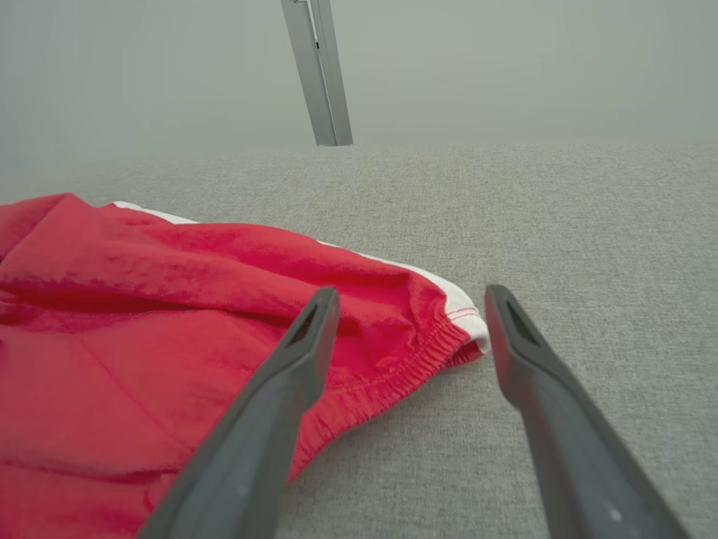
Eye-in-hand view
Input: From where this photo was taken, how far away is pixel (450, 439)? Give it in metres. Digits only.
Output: 0.141
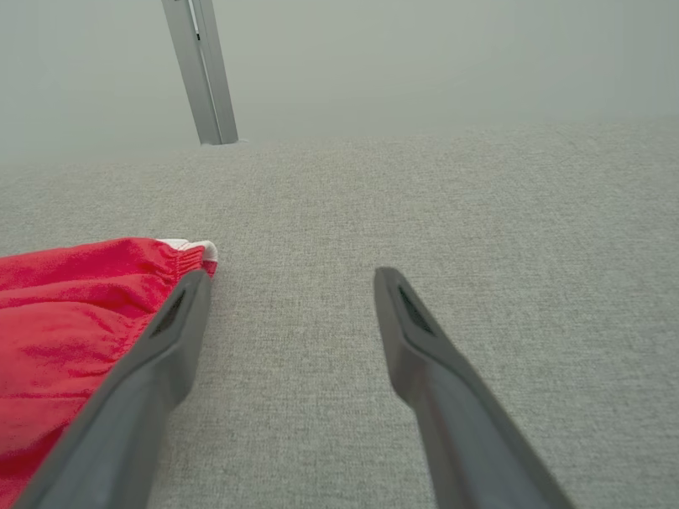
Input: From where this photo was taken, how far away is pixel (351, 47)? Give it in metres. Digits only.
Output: 0.624
